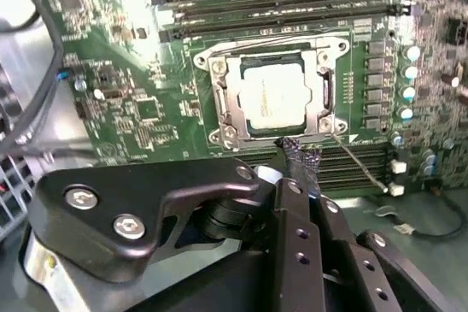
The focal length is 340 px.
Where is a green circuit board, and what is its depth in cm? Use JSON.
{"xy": [150, 103], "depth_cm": 24.2}
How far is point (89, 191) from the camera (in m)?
0.075
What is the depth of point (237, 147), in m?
0.257
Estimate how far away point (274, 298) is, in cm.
6.7
